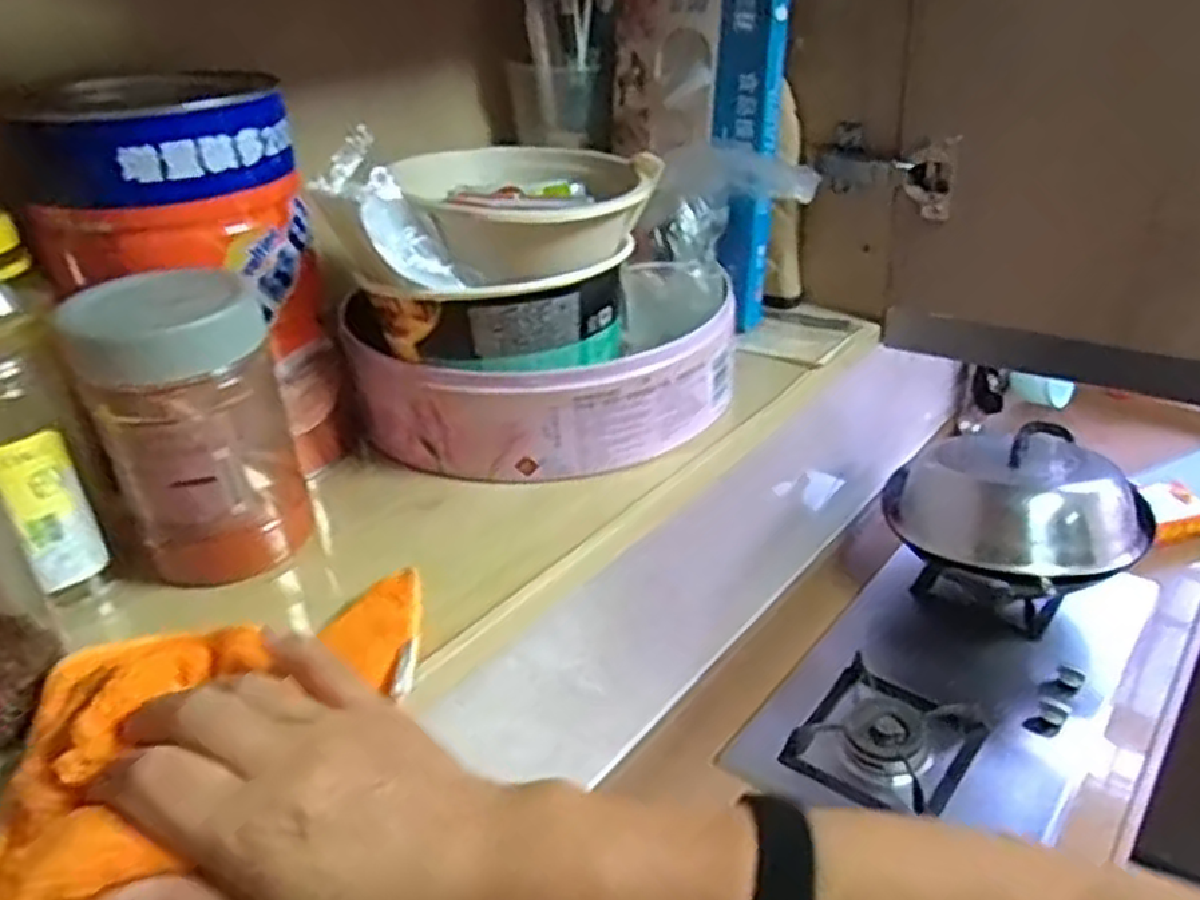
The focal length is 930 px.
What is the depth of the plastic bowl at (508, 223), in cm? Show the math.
Edges: (308, 185), (647, 205)
Real span ≈ 18.9 cm
Span in pixels = √((647 − 308)² + (205 − 185)²) = 340 px
Depth = focal length × real span ÷ span in pixels = 930 × 18.9 ÷ 340 = 51.7 cm
